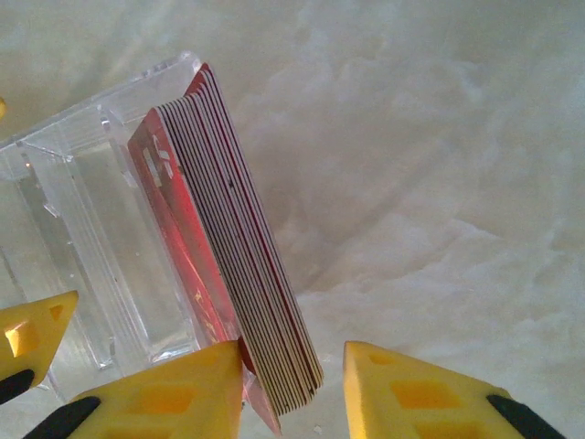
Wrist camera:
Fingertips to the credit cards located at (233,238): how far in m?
0.036
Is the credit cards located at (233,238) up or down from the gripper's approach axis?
up
